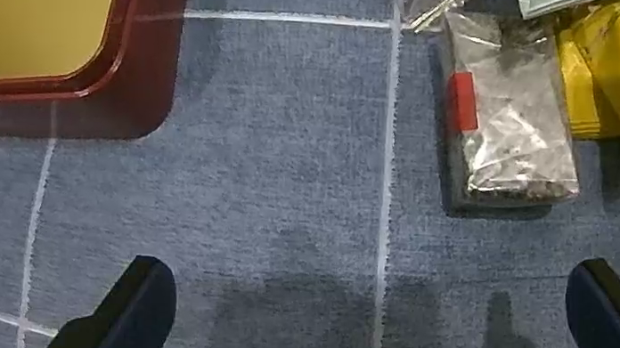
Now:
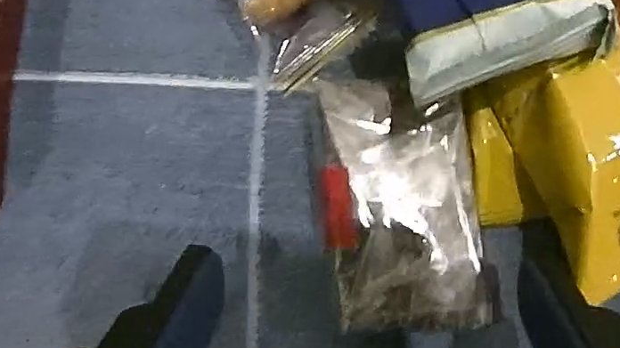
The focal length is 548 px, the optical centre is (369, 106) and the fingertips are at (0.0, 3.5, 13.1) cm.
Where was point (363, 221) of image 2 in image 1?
[482, 112]
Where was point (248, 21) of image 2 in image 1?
out of view
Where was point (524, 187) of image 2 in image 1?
[600, 102]
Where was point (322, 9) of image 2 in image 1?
out of view
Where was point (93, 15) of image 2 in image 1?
out of view
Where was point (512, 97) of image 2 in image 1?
[590, 32]
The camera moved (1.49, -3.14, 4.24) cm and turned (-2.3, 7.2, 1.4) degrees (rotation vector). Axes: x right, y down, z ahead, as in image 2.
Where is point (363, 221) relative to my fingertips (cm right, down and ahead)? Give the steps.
Same point in image 1: (482, 112)
Lens distortion: small
With the camera's turn undone = (482, 112) rotated by (2.3, -7.2, -1.4) degrees = (412, 88)
Disparity in y = 88 - 221 = -133 px
Pixels from centre = 88 - 106 = -18 px
Depth = (focal length · move down - pixels from centre · move ahead) / disparity = (548 · (-3.14) - (-18) · 4.24) / (-133) = (-1720.72 - (-76.32)) / (-133) = -1644.4 / (-133) = 12.4 cm
Right of the camera = (x - centre x) · depth / focal length = (363 - 369) · 12.4 / 548 = -0.1 cm
Down from the camera = (y - centre y) · depth / focal length = (221 - 106) · 12.4 / 548 = 2.6 cm
From the fingertips = (right, down, depth) - fingertips = (-0.1, 2.6, 12.4) - (0.0, 3.5, 13.1) = (-0.1, -0.9, -0.7) cm
Between the fingers? maybe
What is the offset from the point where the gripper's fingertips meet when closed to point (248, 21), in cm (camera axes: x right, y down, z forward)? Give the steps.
Same point in image 1: out of view, so can't triangulate
Depth by eye ≈ 16.0 cm
Right of the camera = (x - centre x) · depth / focal length = (248 - 369) · 16.0 / 548 = -3.5 cm
Down from the camera = (y - centre y) · depth / focal length = (21 - 106) · 16.0 / 548 = -2.5 cm
From the fingertips = (right, down, depth) - fingertips = (-3.5, -2.5, 16.0) - (0.0, 3.5, 13.1) = (-3.5, -6.0, 2.9) cm
Between the fingers? no
